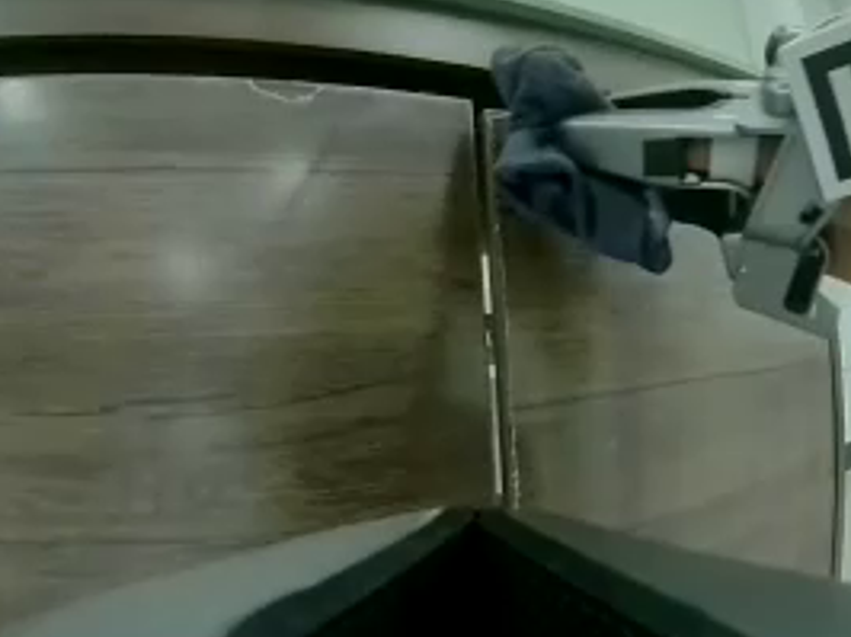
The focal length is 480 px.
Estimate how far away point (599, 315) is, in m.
0.321
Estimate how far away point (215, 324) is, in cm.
23.9
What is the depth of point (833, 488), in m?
0.392
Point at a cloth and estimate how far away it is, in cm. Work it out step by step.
Pixel: (625, 222)
Edge pixels: (502, 48), (615, 256)
Apparent span = √((615 - 502)² + (256 - 48)²) = 237 px
Physical span ≈ 13.5 cm
Depth = focal length · physical span / apparent span = 480 · 13.5 / 237 = 27.3 cm
